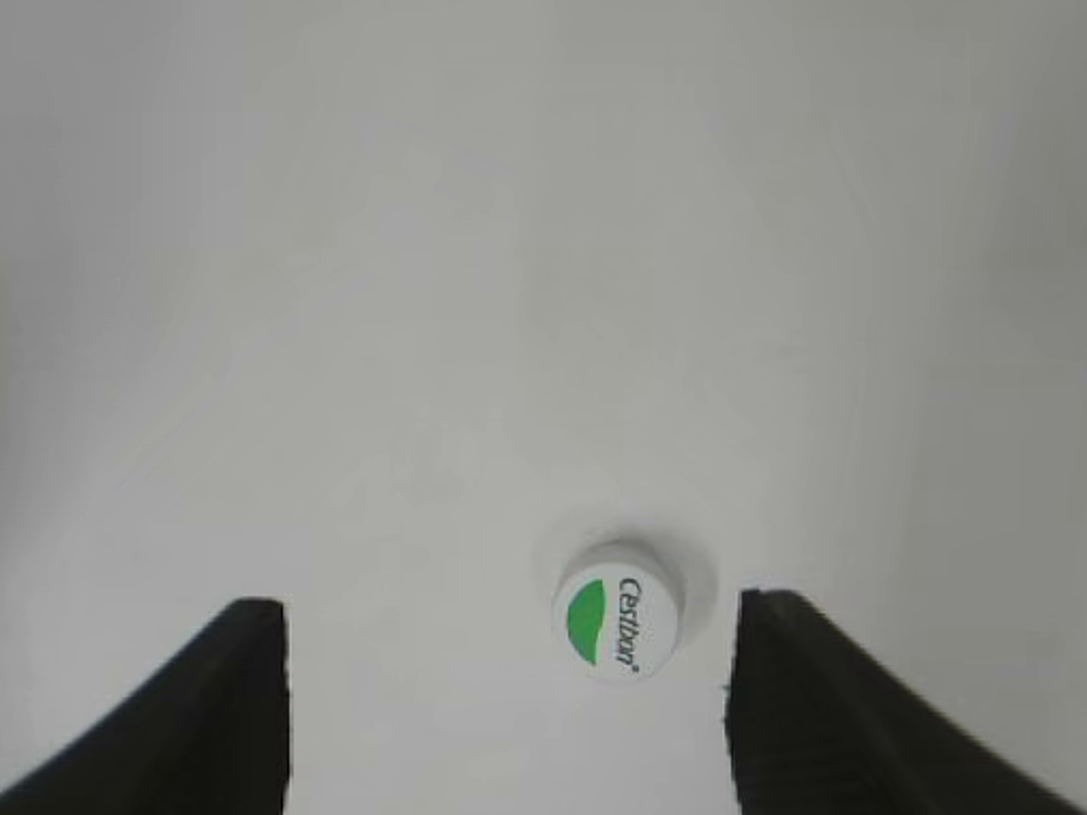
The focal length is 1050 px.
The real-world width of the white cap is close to 3 cm.
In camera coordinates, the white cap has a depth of 24 cm.
